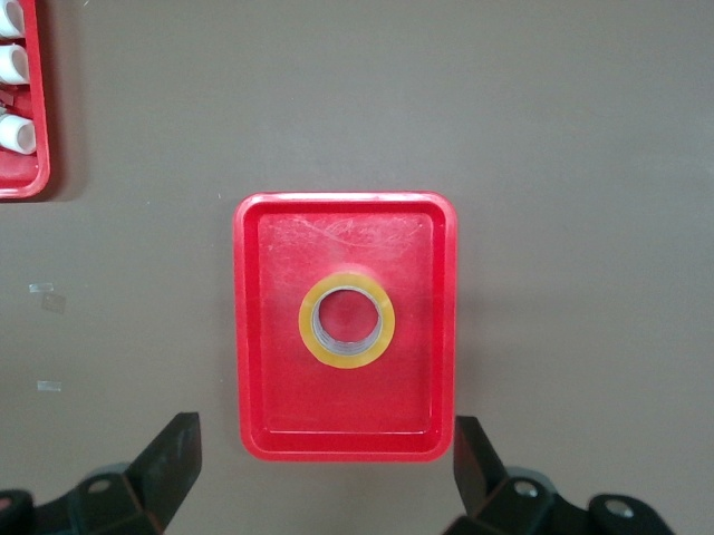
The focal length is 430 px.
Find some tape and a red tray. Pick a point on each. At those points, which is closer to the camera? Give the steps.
Tape: pixel (338, 353), depth ≈ 50.3 cm
Red tray: pixel (385, 407), depth ≈ 56.2 cm
Compare the depths: 50.3 < 56.2
Answer: tape
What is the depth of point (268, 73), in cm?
52.5
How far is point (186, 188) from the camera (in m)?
0.540
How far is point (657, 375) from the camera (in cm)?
55.1
